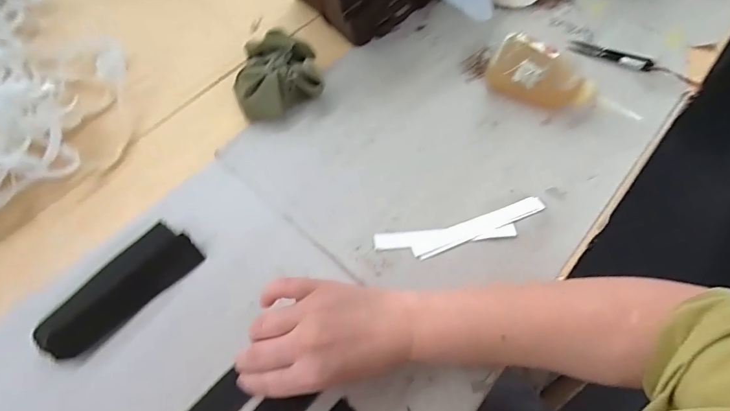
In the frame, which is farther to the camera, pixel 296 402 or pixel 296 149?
pixel 296 149

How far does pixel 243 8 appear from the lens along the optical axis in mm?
616

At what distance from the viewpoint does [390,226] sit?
0.420 m

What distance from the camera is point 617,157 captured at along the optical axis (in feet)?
1.446

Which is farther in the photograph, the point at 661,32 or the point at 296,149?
the point at 661,32

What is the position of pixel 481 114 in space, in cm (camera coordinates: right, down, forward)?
(14.1, -11.0, 49.0)

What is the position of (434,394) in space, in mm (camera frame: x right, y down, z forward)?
(59, 158, 343)

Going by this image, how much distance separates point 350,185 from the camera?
17.47 inches

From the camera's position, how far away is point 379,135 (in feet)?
1.563

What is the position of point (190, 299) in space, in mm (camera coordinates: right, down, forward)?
(-162, 87, 380)

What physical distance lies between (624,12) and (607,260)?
0.677m

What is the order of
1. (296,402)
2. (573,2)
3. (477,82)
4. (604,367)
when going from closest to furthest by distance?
(604,367) → (296,402) → (477,82) → (573,2)

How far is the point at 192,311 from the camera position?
0.376 metres

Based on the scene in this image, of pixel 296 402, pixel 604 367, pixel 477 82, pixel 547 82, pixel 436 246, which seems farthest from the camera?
pixel 477 82

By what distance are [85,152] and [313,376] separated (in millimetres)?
359

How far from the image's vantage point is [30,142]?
1.434 feet

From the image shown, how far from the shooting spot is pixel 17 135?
43.5 centimetres

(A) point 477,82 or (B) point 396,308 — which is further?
(A) point 477,82

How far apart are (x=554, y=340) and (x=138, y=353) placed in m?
0.343

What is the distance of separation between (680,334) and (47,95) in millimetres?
679

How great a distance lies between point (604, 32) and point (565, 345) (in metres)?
0.482

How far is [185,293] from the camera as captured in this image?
0.382 meters

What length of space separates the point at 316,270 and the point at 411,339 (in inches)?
5.10
